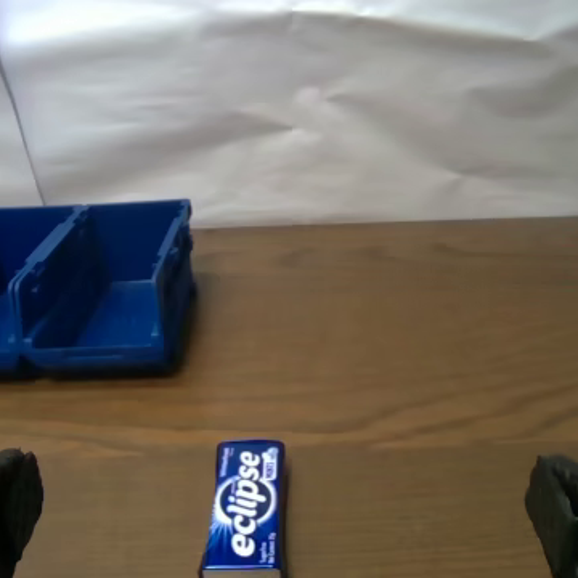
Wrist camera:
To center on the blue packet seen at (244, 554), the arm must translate left.
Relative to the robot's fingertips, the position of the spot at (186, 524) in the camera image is lower.
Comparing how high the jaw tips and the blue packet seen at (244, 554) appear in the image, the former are higher.
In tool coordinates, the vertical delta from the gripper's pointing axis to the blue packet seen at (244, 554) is 0.130 meters down.
